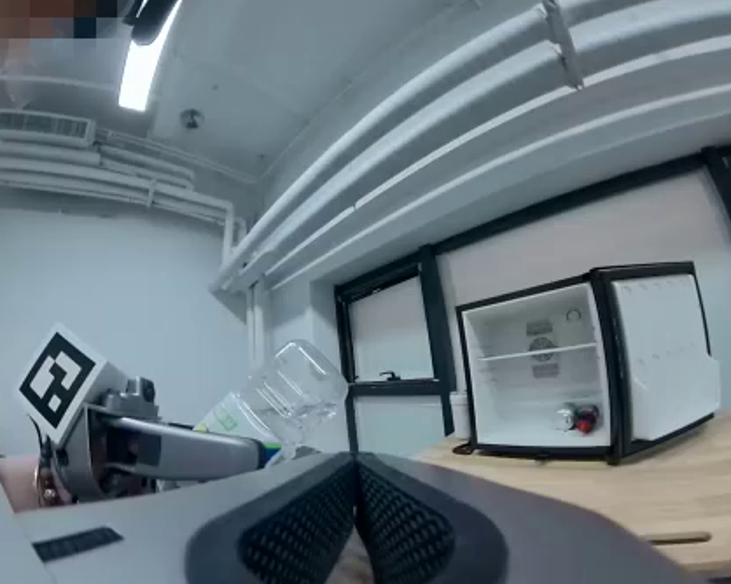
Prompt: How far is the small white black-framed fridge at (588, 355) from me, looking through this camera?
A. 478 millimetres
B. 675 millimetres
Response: B

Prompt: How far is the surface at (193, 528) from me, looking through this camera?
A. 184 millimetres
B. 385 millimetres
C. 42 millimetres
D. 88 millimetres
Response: C

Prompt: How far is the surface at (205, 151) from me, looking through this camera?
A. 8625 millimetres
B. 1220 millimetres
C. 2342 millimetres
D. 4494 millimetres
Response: C

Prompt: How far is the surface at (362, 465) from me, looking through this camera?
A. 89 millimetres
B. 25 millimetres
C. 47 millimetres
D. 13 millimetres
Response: A

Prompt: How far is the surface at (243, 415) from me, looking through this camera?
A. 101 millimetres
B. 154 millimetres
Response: B

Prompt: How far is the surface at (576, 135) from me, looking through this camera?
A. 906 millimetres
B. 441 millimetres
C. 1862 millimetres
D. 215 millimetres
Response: A

